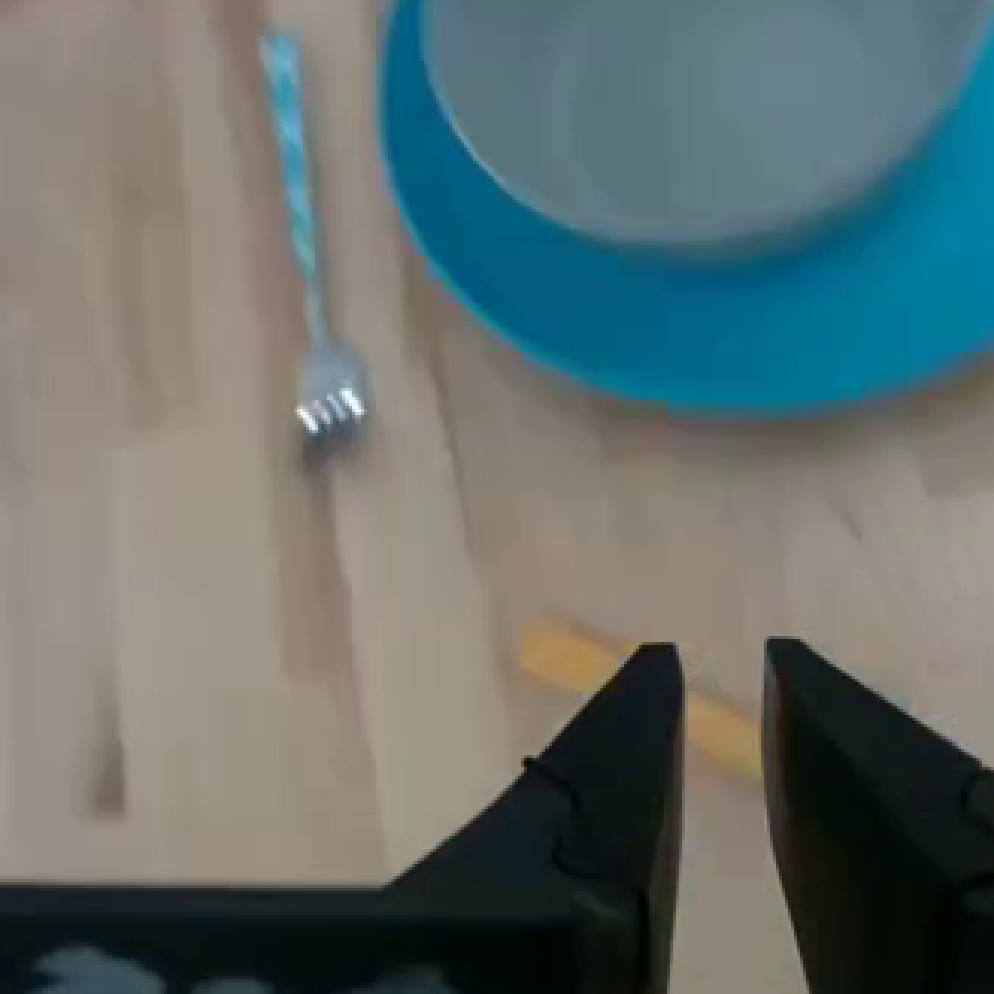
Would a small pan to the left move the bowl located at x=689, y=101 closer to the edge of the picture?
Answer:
Yes
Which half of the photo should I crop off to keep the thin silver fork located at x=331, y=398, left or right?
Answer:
Right
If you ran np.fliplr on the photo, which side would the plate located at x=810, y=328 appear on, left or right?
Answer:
Left
